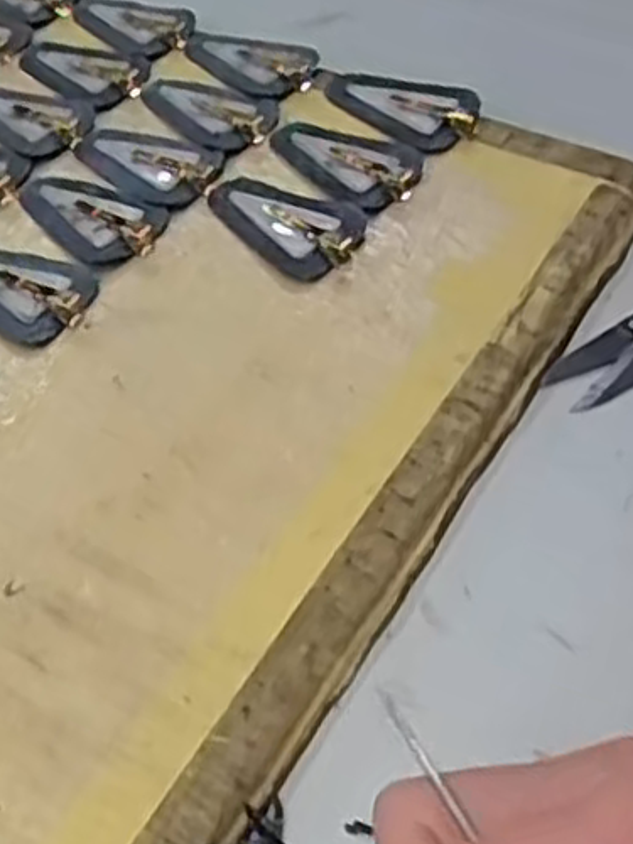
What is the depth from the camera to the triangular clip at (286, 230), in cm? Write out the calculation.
Edges: (207, 199), (363, 244)
True span parallel to the image plane ~ 6.4 cm
Span in pixels = sqrt((363 - 207)**2 + (244 - 199)**2) = 162 px
Focal length ~ 1060 px
Depth = focal length * true span / span in pixels = 1060 * 6.4 / 162 = 41.9 cm
